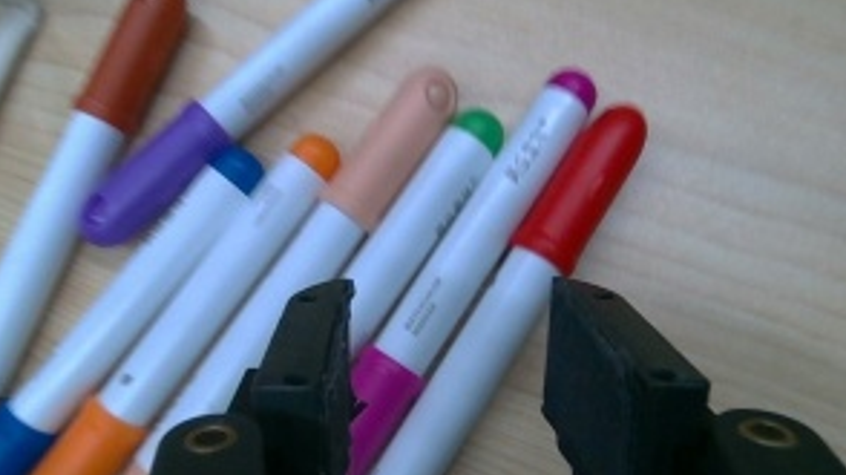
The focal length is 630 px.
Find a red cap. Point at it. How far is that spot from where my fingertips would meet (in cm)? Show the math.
Where the fingertips would meet: at (445, 321), depth ≈ 11.2 cm
Red cap: at (565, 217), depth ≈ 15.5 cm
Forward = object depth - fingertip depth = 15.5 - 11.2 = 4.3 cm
Right of the fingertips ≈ 3.3 cm
Down from the fingertips ≈ -2.3 cm
Total distance = √(forward² + right² + down²) = √(4.3² + 3.3² + (-2.3)²) = 5.9 cm
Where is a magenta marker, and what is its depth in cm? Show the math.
Pixel: (395, 361)
Edges: (428, 259), (477, 289)
Size in pixels = √((477 - 428)² + (289 - 259)²) = 57 px
Real size ≈ 1.4 cm
Distance from the camera = focal length × real size / size in pixels = 630 × 1.4 / 57 = 15.5 cm
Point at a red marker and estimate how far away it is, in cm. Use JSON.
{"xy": [139, 47], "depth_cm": 17.5}
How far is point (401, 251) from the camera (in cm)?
15.8
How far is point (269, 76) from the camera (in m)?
0.170
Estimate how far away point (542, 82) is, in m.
0.176
